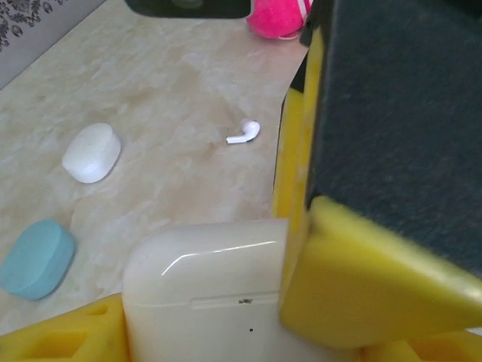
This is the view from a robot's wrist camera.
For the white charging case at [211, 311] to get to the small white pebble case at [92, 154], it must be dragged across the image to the left.
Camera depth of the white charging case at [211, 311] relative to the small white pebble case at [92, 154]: closer.
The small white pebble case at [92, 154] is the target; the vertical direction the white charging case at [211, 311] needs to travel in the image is up.
